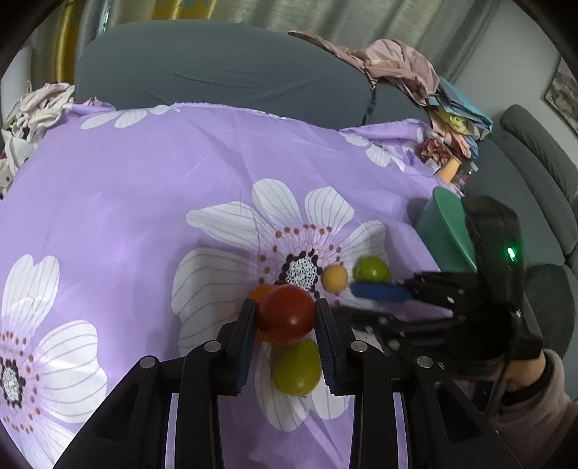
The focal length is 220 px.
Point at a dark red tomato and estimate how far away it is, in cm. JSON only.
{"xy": [285, 310], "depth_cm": 10.4}
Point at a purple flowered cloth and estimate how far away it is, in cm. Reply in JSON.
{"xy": [141, 223], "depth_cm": 17.2}
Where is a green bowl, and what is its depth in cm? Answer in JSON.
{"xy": [440, 227], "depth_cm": 24.7}
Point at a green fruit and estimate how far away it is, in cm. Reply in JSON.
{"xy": [370, 267], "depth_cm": 21.1}
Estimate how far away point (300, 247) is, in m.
0.200
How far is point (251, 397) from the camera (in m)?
0.114
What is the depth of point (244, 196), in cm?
21.2
